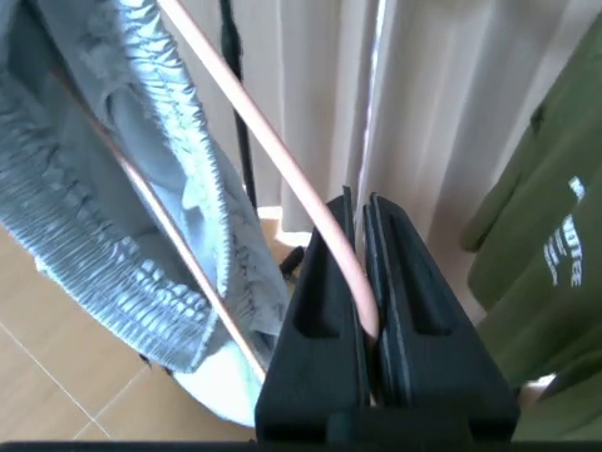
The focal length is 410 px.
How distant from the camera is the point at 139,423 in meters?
1.091

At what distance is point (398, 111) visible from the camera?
0.817 meters

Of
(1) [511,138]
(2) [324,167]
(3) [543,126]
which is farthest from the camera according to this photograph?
(2) [324,167]

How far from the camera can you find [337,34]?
76.2 centimetres

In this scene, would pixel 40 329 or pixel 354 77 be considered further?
pixel 40 329

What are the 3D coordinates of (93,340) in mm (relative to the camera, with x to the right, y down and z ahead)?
(-605, 337, 1235)

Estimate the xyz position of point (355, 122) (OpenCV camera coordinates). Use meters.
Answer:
(0.126, -0.235, 0.924)

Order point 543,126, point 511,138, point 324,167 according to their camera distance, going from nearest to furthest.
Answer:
point 543,126 → point 511,138 → point 324,167

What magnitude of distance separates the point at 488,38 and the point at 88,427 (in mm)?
1278

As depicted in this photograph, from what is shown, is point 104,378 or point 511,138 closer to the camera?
point 511,138

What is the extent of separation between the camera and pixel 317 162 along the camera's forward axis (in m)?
1.067

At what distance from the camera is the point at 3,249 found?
145.9 centimetres

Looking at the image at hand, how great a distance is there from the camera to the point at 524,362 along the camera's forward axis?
486 millimetres

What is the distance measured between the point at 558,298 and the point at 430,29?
0.487 m

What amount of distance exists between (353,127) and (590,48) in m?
0.602

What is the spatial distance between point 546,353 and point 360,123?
0.626 m

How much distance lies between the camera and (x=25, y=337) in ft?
4.146

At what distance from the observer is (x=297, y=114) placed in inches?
37.31

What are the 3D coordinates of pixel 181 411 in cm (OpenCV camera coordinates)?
(-31.4, 49.0, 110.0)

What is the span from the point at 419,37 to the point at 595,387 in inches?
22.86

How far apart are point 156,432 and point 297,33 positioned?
1014mm

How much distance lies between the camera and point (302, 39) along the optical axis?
0.789 meters
